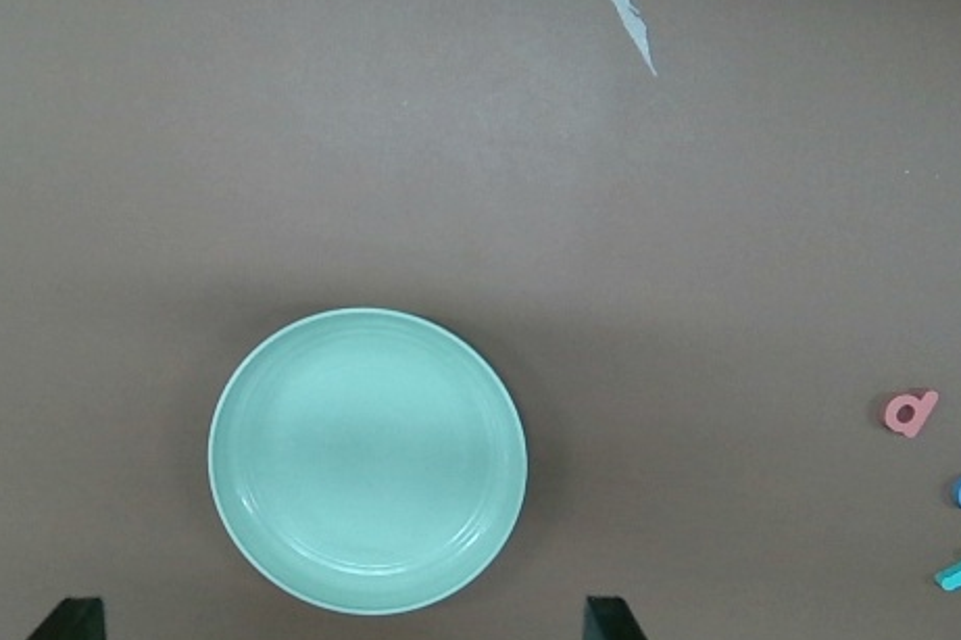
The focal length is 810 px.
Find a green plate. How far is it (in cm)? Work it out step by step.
Position in the image: (365, 434)
Endpoints: (209, 461), (524, 461)
Apparent size = 524 − 209 = 315 px
True size ≈ 19.6 cm
Depth = focal length × true size / apparent size = 810 × 19.6 / 315 = 50.4 cm
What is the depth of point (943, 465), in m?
0.501
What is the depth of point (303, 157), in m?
0.499
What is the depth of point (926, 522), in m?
0.506
